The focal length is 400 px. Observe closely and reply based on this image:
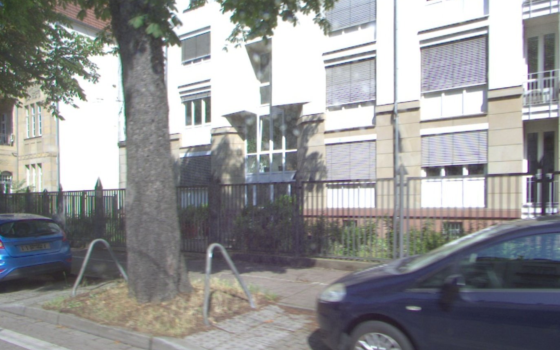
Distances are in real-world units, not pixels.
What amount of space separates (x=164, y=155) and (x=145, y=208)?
799 mm

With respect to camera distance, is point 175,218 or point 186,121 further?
point 186,121

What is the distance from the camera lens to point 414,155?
1387 cm

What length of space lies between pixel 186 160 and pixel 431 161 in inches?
470

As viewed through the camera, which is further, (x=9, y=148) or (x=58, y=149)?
(x=9, y=148)

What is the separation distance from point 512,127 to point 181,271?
11042 millimetres

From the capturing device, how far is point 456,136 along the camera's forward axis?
13.2 meters

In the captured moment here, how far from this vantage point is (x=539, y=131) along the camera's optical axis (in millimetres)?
12474

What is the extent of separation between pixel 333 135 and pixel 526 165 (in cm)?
673

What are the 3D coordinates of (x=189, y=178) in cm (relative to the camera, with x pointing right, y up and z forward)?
(-446, -17, 2019)

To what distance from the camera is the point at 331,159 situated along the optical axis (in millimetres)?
15802

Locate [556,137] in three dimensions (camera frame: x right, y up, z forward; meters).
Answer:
(8.60, 1.12, 12.16)

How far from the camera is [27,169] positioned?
29.7 m

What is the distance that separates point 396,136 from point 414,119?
0.82 metres

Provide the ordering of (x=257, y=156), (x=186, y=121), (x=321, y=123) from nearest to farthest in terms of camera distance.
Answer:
1. (x=321, y=123)
2. (x=257, y=156)
3. (x=186, y=121)

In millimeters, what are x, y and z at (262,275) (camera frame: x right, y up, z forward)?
(-367, -2045, 8414)

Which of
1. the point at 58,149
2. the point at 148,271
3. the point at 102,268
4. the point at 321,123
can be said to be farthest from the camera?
the point at 58,149

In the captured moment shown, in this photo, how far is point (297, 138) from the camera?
20.3m

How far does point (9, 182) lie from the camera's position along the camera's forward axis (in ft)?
97.9

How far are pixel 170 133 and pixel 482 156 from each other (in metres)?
10.4

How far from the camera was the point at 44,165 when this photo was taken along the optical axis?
28144 millimetres

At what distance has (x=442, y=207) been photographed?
525 inches

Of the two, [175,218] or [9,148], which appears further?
[9,148]
